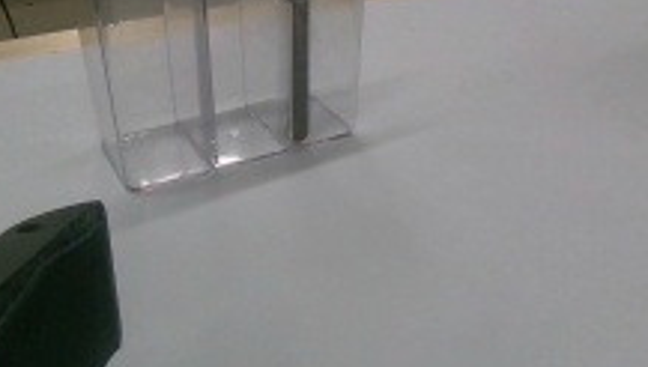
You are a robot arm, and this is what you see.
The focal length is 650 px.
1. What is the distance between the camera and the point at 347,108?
35 cm
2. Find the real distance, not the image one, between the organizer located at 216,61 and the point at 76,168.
9 cm
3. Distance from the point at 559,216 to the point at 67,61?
32 cm
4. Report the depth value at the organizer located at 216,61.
29 cm
